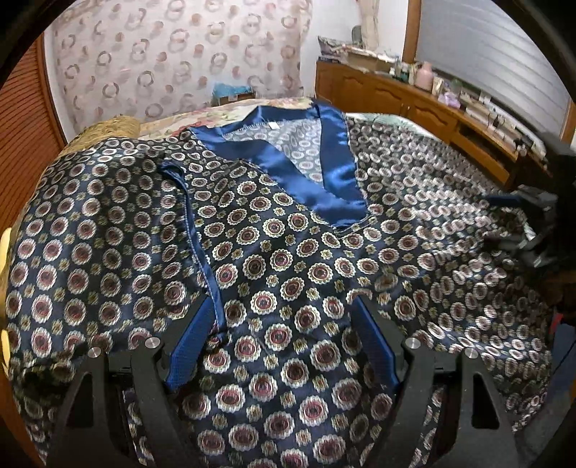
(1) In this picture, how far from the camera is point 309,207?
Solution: 7 inches
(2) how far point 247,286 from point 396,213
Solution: 5 inches
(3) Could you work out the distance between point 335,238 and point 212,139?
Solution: 8 inches
